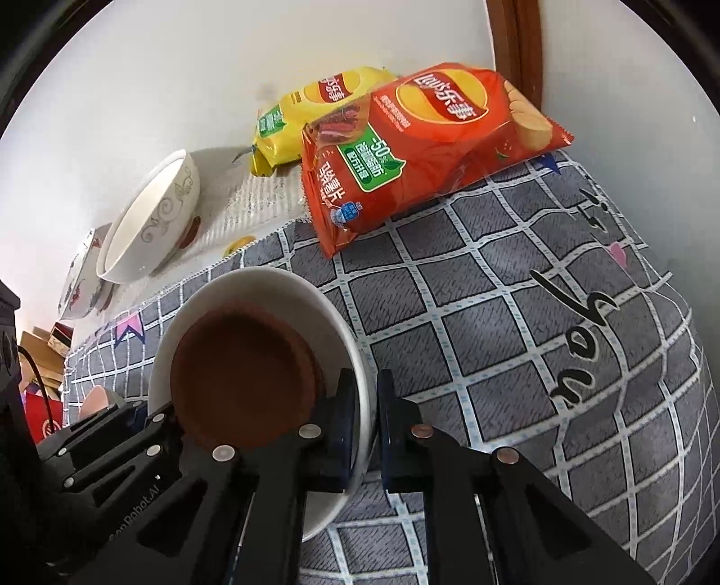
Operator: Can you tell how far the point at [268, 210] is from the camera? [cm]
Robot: Around 24.3 cm.
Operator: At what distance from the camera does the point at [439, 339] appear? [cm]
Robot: Depth: 14.4 cm.
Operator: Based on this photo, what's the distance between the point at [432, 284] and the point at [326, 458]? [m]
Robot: Estimated: 0.115 m.
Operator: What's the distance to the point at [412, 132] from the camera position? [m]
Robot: 0.147 m.
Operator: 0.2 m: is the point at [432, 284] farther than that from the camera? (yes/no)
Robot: No.
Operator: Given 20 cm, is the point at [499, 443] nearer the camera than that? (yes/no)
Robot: Yes.
